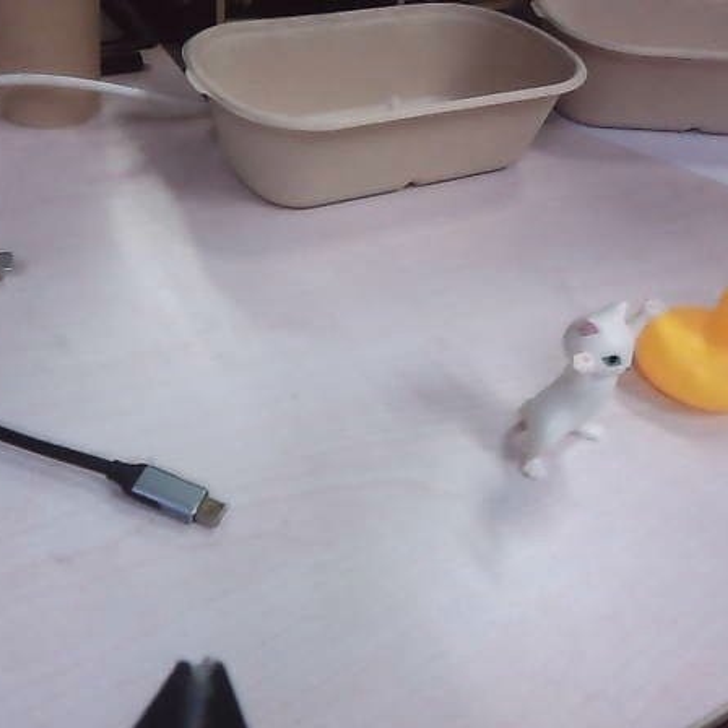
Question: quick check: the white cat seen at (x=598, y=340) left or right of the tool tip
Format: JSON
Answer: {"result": "right"}

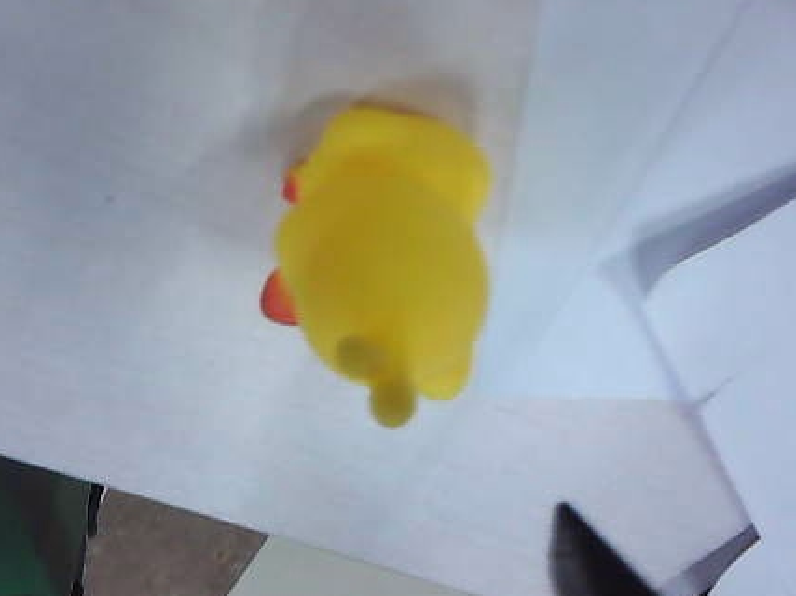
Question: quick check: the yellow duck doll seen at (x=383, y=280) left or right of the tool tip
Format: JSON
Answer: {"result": "right"}

